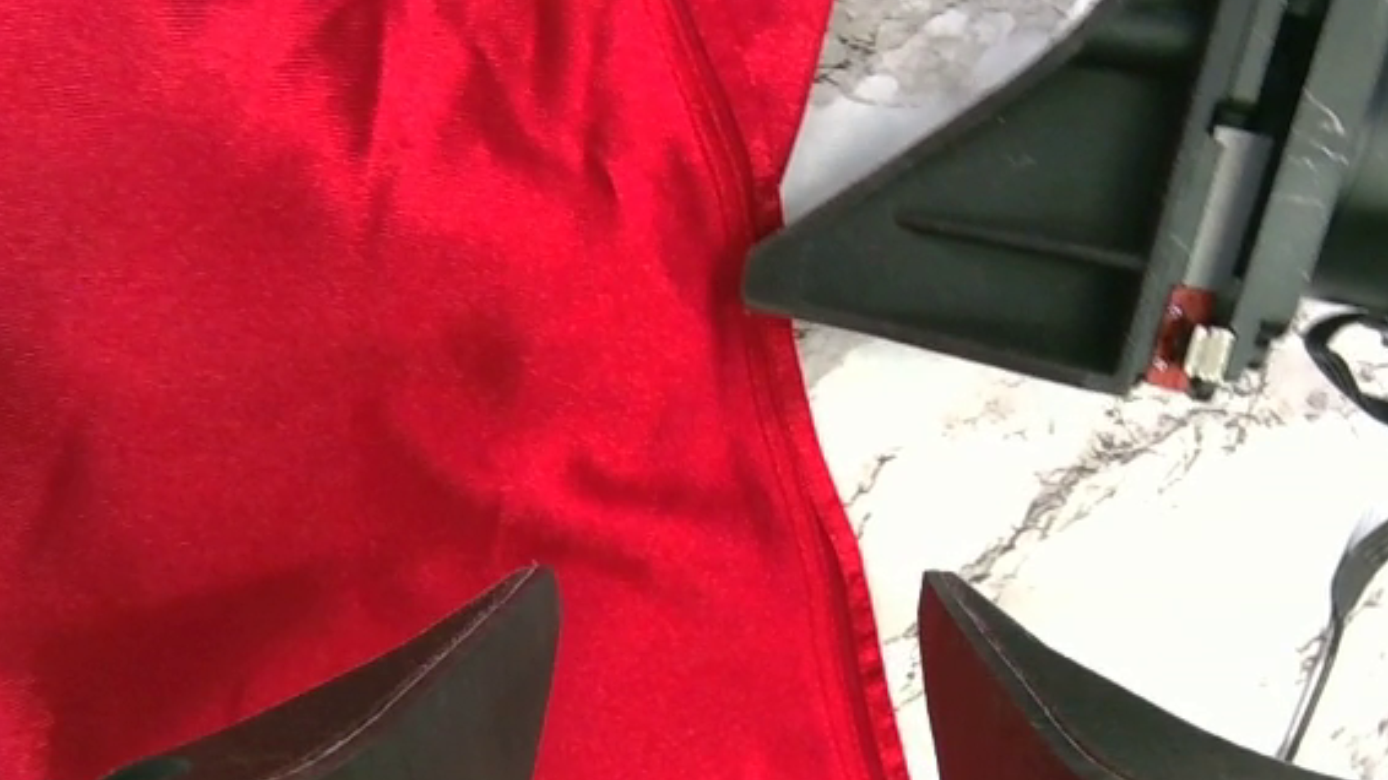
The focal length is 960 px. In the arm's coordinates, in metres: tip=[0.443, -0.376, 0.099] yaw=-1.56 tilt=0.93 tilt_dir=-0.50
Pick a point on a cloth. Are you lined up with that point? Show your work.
Cloth: pixel (386, 168)
Going straight down, the gripper lands at: (560, 531)
Gap right in the picture ≈ -0.034 m
Gap up in the picture ≈ 0.073 m
Picture right, in the arm's axes = (cos(yaw), sin(yaw)) = (cos(-1.56), sin(-1.56)) = (0.011, -1.000)
Picture up, in the arm's axes = (-sin(yaw), cos(yaw)) = (1.000, 0.011)
Move = gap right × picture right + gap up × picture up = -0.034 × (0.011, -1.000) + 0.073 × (1.000, 0.011) = (0.073, 0.035) m
New position = tip + move = (0.443, -0.376) + (0.073, 0.035) = (0.516, -0.341) m
Length of the move = √(0.073² + 0.035²) = 0.081 m
Lined up (within 0.02 m)? 0.081 ≥ 0.02, so no
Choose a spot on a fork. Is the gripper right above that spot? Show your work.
Fork: pixel (1372, 548)
Going straight down, the gripper lands at: (560, 531)
Gap right in the picture ≈ 0.364 m
Gap up in the picture ≈ -0.040 m
Picture right, in the arm's axes = (cos(yaw), sin(yaw)) = (cos(-1.56), sin(-1.56)) = (0.011, -1.000)
Picture up, in the arm's axes = (-sin(yaw), cos(yaw)) = (1.000, 0.011)
Move = gap right × picture right + gap up × picture up = 0.364 × (0.011, -1.000) + (-0.040) × (1.000, 0.011) = (-0.036, -0.364) m
New position = tip + move = (0.443, -0.376) + (-0.036, -0.364) = (0.407, -0.740) m
Length of the move = √((-0.036)² + (-0.364)²) = 0.366 m
Lined up (within 0.02 m)? 0.366 ≥ 0.02, so no
